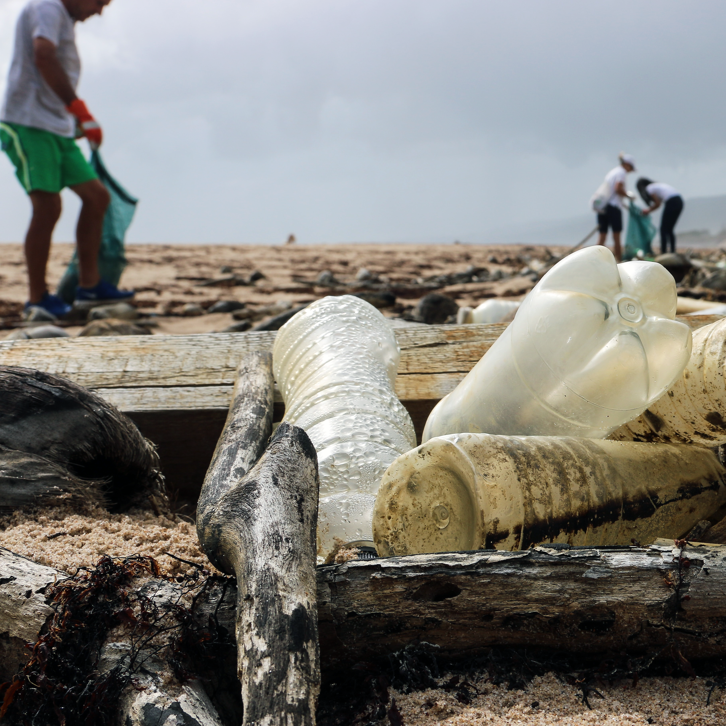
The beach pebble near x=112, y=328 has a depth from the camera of 3.81 m.
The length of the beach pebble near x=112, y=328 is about 0.27 m.
